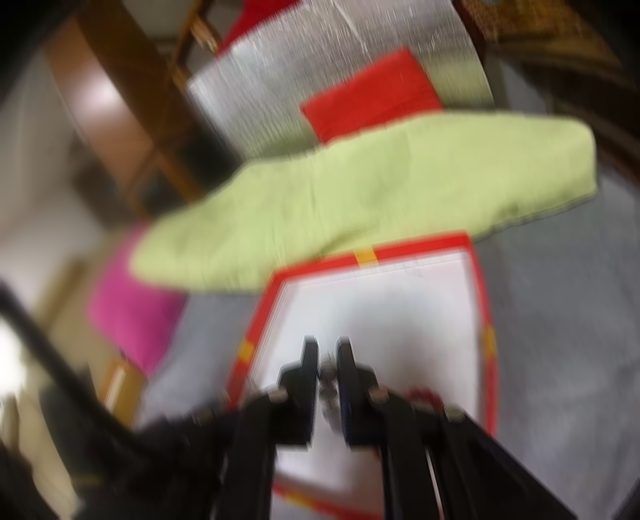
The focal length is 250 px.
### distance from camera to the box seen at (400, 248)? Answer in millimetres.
267

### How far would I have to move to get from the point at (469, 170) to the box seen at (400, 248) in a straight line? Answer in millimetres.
133

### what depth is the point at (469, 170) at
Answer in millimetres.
234

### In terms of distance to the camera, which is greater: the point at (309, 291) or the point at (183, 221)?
point at (183, 221)

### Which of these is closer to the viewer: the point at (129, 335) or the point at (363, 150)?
point at (363, 150)

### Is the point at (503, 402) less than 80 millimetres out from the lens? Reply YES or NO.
NO

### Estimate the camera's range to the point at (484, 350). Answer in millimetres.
162

